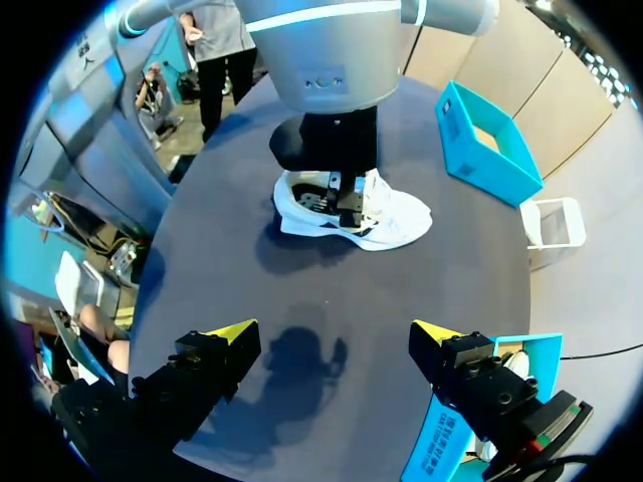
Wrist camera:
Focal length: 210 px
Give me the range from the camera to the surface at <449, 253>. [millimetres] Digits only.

410

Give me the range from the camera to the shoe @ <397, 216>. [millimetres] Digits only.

351

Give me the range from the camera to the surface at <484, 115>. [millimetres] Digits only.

550

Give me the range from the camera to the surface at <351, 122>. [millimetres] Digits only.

147

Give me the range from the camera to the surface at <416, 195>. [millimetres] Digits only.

447

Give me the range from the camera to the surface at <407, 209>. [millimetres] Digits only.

359

